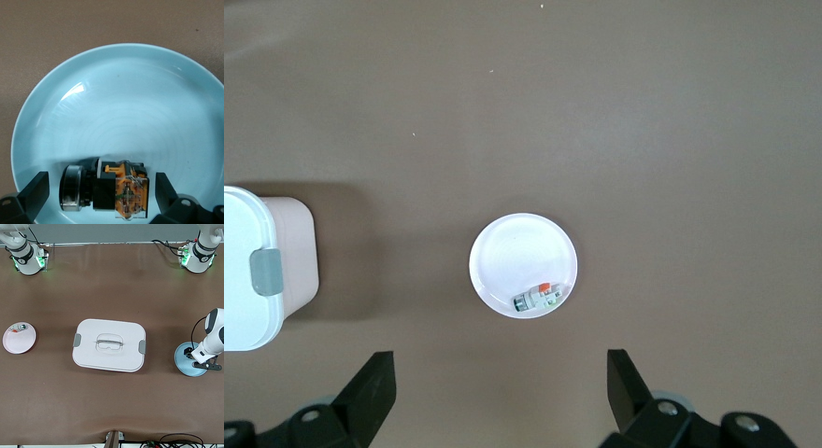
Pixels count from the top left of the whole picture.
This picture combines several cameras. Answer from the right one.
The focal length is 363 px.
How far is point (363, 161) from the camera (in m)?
0.625
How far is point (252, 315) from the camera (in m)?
0.507
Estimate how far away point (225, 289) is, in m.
0.503
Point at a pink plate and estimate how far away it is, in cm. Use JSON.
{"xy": [514, 252], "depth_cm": 62.8}
